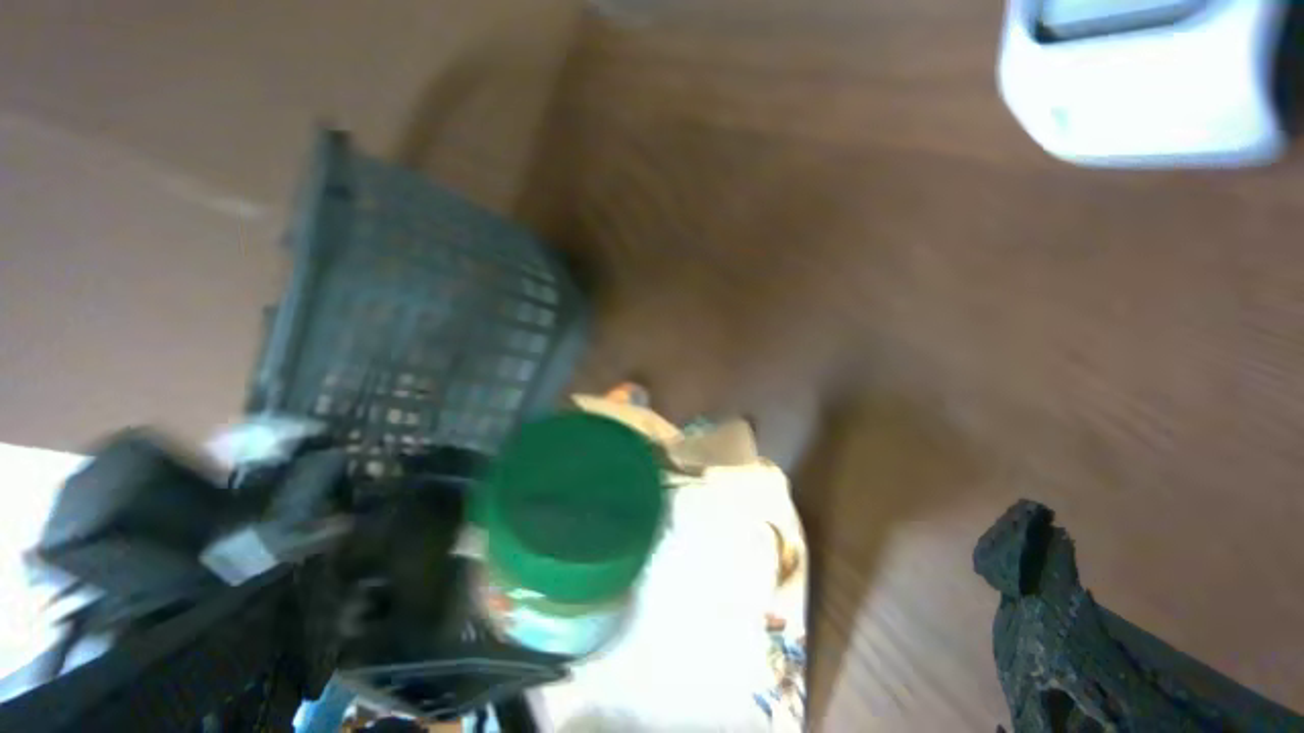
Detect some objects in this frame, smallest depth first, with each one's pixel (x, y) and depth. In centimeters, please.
1. white plastic device: [1093, 82], 25.6 cm
2. gray plastic basket: [412, 314], 59.2 cm

